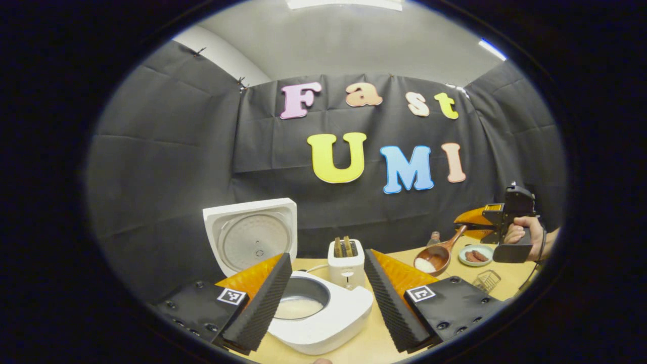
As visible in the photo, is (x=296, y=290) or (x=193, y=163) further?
(x=193, y=163)

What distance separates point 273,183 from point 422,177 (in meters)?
0.928

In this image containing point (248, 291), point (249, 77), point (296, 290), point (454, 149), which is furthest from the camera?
point (249, 77)

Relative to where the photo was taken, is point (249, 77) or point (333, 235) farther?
point (249, 77)

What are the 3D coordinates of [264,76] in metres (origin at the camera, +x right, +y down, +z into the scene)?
(-1.007, -2.065, 1.985)

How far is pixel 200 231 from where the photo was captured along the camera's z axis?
2.074 feet

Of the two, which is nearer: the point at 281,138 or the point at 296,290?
the point at 296,290

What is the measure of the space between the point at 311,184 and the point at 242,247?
63.3 centimetres

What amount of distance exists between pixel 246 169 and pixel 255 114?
1.462 ft

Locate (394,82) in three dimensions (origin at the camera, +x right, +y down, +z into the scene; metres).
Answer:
(0.529, -0.872, 0.894)

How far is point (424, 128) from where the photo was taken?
0.884 metres

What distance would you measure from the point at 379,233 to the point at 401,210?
20.7 centimetres

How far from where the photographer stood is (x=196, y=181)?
2.162ft

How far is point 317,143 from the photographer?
929 millimetres

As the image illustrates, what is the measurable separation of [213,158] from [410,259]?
1250 mm

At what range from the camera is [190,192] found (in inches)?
24.19

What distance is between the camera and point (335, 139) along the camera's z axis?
3.036 ft

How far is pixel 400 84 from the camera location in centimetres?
89.0

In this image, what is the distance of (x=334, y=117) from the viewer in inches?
36.53

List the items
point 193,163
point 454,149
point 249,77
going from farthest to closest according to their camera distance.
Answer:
point 249,77 > point 454,149 > point 193,163

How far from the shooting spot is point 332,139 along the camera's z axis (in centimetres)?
92.4

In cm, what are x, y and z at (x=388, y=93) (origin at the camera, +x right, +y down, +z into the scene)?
(45.7, -72.8, 89.8)

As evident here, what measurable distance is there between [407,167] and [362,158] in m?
0.290
